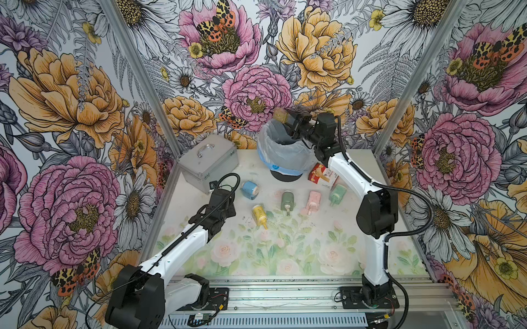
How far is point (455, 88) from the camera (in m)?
0.76
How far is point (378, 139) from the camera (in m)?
1.22
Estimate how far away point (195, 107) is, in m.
1.05
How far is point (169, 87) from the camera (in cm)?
97.2
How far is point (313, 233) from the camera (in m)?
0.92
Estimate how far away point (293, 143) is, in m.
0.89
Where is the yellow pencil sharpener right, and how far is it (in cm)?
(260, 216), 88.2 cm
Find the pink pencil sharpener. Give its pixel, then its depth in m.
(312, 205), 0.938 m
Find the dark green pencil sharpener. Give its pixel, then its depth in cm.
(288, 204), 92.8 cm
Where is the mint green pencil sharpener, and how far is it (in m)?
(336, 195), 0.961 m
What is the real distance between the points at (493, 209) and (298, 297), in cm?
68.3
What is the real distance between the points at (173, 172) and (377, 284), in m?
1.11
